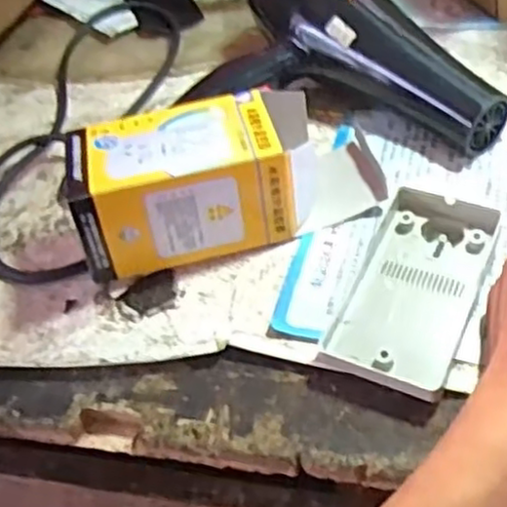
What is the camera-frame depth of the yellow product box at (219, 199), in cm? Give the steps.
Opposite edges: (70, 211), (364, 139)
True span across the line of sight ≈ 18.4 cm
Apparent span = sqrt((364 - 70)^2 + (211 - 139)^2) = 303 px
Focal length ≈ 720 px
Depth = focal length * true span / apparent span = 720 * 18.4 / 303 = 43.7 cm
